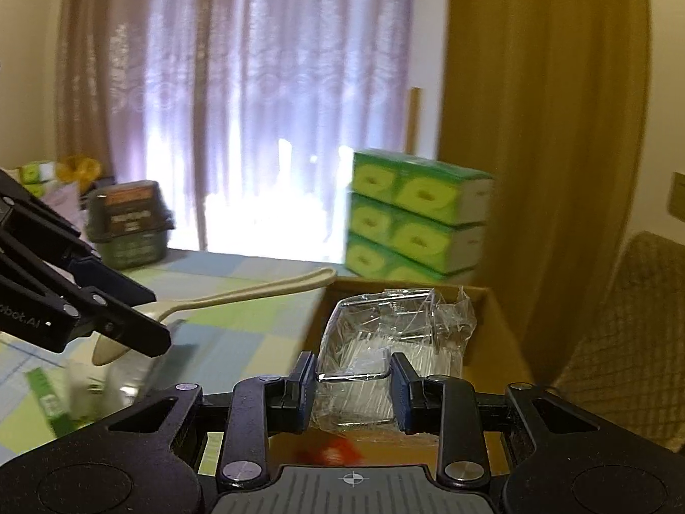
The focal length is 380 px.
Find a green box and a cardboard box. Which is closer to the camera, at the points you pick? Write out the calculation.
Green box: at (450, 195), depth ~ 56.3 cm
Cardboard box: at (493, 360), depth ~ 42.0 cm
Depths: 42.0 < 56.3
Closer to the camera: cardboard box
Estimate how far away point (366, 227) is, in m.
0.736
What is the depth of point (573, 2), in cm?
55.4
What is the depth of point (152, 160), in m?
1.572
